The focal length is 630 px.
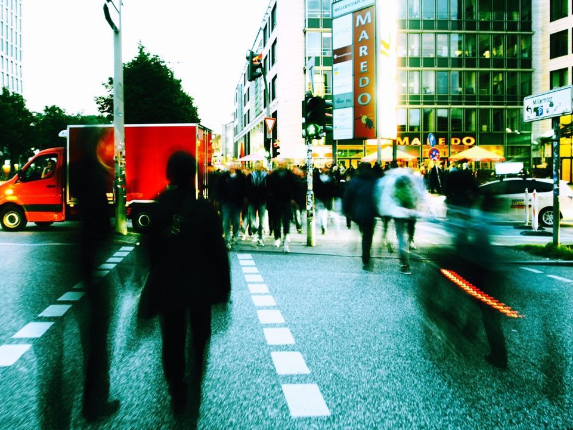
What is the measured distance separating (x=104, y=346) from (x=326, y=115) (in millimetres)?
10432

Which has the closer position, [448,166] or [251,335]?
[251,335]

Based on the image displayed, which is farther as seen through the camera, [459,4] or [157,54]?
[459,4]

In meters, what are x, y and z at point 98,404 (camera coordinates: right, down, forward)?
(-1.31, 1.32, 4.37)

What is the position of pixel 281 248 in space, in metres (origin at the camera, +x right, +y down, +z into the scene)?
(-0.13, 0.78, 14.58)

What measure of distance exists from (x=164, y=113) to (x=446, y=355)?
3684cm

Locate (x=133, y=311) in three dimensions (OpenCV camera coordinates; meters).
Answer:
(-1.87, 1.18, 7.70)

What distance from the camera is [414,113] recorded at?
50200 mm

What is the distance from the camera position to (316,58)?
49499 millimetres

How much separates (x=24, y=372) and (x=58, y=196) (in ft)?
46.1

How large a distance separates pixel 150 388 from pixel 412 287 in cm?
556

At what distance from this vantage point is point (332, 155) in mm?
49391

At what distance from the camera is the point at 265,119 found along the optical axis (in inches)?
809

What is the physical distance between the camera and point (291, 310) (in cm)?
777

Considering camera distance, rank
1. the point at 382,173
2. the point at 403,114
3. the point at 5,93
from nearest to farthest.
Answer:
the point at 382,173 → the point at 403,114 → the point at 5,93

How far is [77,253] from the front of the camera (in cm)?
551

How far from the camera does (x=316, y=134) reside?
1445 centimetres

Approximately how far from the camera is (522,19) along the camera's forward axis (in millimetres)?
51666

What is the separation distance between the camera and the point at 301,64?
51.2 metres

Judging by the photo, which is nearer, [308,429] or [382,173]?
[308,429]

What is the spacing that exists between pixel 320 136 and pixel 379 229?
19.1 ft

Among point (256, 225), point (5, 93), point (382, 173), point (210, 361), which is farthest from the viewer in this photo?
point (5, 93)

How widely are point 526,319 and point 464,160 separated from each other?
1397 inches
